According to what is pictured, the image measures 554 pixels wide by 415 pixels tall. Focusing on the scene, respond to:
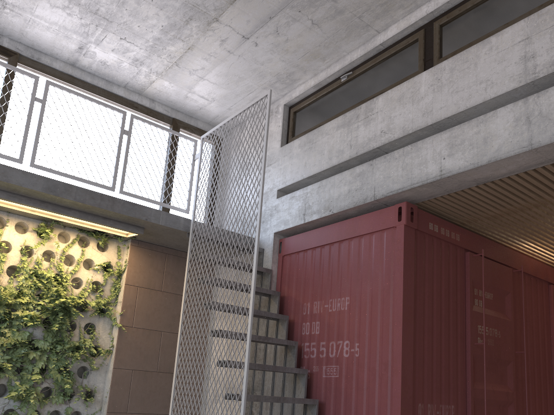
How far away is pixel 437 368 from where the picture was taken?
463 cm

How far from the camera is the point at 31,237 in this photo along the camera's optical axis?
18.9 feet

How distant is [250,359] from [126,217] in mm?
2171

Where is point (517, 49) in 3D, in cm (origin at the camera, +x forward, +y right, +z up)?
(422, 190, 123)

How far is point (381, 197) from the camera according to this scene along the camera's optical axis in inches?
194

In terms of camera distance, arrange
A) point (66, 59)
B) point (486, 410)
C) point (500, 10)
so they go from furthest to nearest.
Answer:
point (66, 59) > point (486, 410) > point (500, 10)

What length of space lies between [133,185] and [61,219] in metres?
1.24

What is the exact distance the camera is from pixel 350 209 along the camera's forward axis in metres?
5.28

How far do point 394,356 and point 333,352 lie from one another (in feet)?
2.61

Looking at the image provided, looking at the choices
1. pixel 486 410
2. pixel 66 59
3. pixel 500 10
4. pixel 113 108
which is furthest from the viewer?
pixel 66 59

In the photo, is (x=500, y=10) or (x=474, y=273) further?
(x=474, y=273)

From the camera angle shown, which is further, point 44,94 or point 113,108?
point 113,108

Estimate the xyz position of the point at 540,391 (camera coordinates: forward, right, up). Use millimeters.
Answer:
(5730, 3102, -2154)

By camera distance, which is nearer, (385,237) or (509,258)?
(385,237)

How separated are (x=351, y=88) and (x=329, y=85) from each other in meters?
0.42

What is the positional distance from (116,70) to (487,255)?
4957 millimetres

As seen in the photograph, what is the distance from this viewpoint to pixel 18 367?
5.48 meters

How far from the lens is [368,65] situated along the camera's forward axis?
5.78 meters

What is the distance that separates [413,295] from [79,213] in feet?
11.6

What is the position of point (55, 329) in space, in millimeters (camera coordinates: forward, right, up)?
(5408, -2400, -1320)

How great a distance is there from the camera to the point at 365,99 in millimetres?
5657

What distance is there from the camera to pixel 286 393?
5.22m

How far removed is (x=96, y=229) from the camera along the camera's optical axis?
19.4 ft
